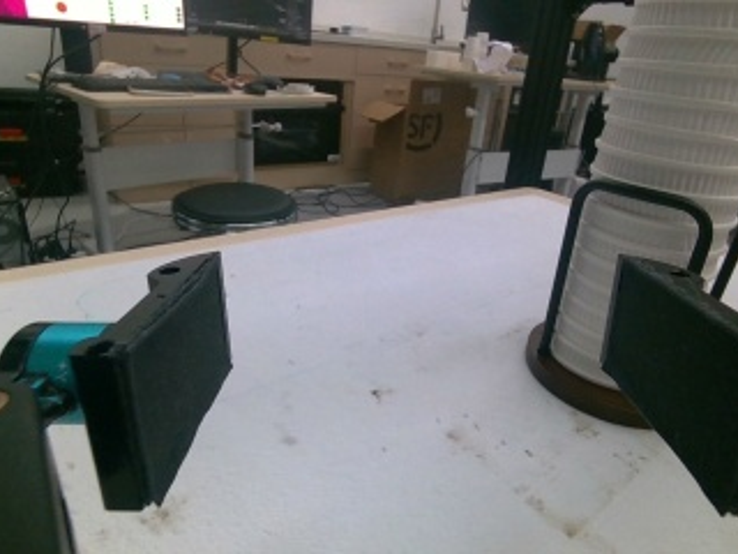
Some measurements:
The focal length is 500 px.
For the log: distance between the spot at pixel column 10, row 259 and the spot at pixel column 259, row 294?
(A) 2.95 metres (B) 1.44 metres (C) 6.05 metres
B
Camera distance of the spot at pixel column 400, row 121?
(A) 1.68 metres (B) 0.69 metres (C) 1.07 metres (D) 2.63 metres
D
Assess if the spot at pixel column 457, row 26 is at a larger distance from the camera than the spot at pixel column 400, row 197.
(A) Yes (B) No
A
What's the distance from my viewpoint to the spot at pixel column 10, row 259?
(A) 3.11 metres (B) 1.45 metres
B
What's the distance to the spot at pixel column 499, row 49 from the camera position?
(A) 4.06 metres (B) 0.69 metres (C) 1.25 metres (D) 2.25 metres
D
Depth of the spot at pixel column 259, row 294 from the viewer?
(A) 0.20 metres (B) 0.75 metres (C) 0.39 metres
C
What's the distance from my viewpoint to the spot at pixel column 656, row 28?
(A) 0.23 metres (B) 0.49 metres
A
